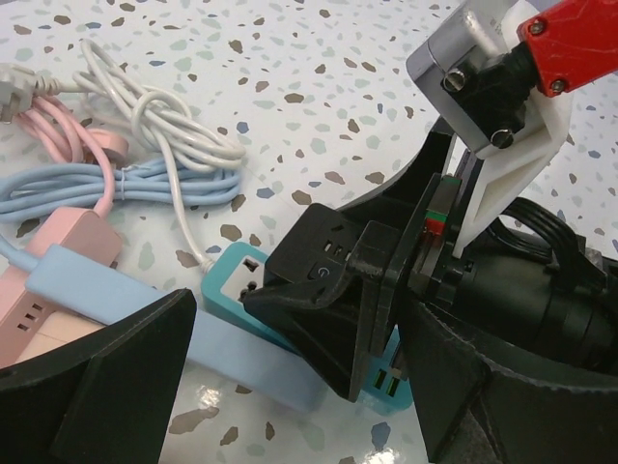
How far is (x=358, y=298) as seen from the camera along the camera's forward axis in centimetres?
15.2

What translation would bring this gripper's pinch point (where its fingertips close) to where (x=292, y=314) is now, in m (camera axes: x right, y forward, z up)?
(-0.004, 0.050, -0.017)

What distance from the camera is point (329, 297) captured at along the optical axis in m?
0.16

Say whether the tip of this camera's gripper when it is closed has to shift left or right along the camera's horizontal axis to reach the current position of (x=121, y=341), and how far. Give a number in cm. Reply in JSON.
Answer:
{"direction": "left", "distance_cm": 3.9}

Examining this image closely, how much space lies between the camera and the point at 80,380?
75mm

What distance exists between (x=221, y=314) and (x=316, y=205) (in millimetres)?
97

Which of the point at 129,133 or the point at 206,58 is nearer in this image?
the point at 129,133

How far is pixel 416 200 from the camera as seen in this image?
0.656ft

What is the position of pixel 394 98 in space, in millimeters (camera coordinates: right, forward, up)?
(90, 427, 156)

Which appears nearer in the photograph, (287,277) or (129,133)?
(287,277)

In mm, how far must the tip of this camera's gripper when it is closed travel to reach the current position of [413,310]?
47

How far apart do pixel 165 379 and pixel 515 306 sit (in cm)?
13.2

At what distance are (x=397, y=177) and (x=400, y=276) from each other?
96 millimetres

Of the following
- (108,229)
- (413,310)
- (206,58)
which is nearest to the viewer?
(413,310)

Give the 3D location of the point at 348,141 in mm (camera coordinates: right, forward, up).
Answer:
(33, 382, 95)

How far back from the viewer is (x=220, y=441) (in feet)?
0.77

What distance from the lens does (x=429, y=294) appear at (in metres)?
0.13

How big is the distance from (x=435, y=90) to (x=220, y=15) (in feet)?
1.45

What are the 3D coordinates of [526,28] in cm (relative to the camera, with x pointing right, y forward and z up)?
(5.1, 9.0, 5.0)

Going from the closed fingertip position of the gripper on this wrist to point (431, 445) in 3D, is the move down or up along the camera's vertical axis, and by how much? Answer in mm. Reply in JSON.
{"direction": "down", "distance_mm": 36}

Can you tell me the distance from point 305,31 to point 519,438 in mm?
498

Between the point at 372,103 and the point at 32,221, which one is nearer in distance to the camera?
the point at 32,221

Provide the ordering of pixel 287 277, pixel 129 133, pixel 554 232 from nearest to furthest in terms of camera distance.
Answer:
pixel 554 232 → pixel 287 277 → pixel 129 133

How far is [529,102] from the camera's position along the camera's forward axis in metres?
0.10

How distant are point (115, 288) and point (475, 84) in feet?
0.69

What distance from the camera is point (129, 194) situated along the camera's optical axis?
0.30 m

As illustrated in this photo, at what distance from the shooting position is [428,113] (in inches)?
16.67
